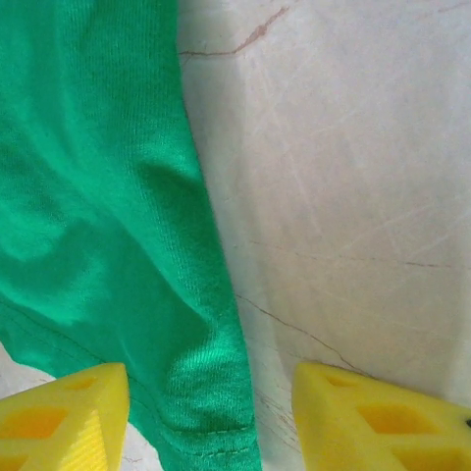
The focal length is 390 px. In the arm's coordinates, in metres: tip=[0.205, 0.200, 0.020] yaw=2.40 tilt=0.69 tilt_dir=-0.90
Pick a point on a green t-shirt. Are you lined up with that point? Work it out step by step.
Green t-shirt: at (61, 177)
Going straight down, the gripper lands at: (239, 356)
Error right in the image: about -0.074 m
Error up in the image: about 0.039 m
Image right, in the arm's axes = (cos(yaw), sin(yaw)) = (cos(2.40), sin(2.40)) = (-0.737, 0.675)
Image up, in the arm's axes = (-sin(yaw), cos(yaw)) = (-0.675, -0.737)
Move = error right * image right + error up * image up = -0.074 * (-0.737, 0.675) + 0.039 * (-0.675, -0.737) = (0.028, -0.079) m
Goal = tip + move = (0.205, 0.200) + (0.028, -0.079) = (0.233, 0.121) m
Distance to move = sqrt(0.028^2 + (-0.079)^2) = 0.084 m
Lined up (within 0.02 m)? 0.084 >= 0.02, so no
